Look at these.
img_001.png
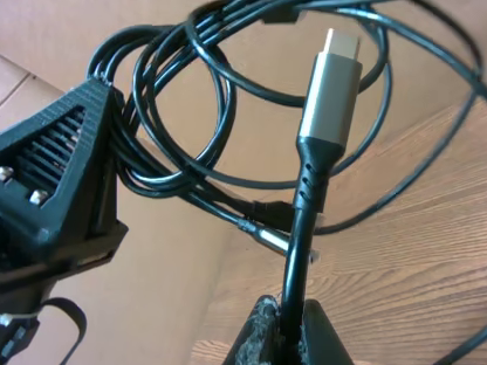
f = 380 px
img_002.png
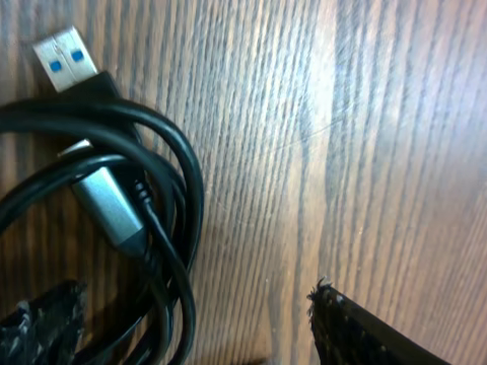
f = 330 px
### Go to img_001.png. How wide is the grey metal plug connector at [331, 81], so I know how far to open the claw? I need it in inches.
about 0.5 inches

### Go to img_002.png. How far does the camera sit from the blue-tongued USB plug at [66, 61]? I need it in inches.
about 3.3 inches

